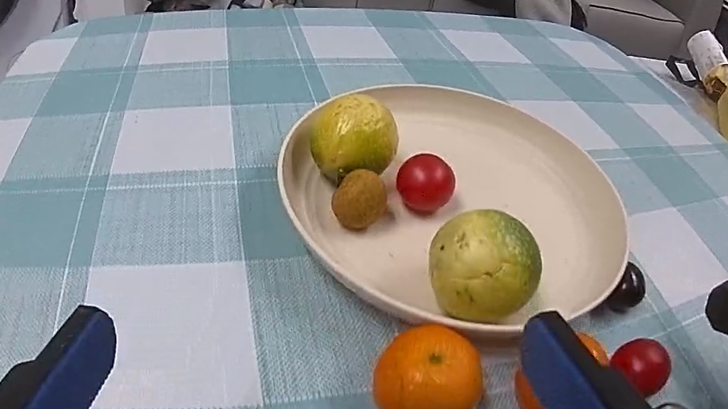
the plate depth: 30.6 centimetres
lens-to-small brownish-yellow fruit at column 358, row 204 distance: 23.2 centimetres
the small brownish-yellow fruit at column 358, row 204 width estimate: 2.9 centimetres
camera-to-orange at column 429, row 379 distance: 15.1 centimetres
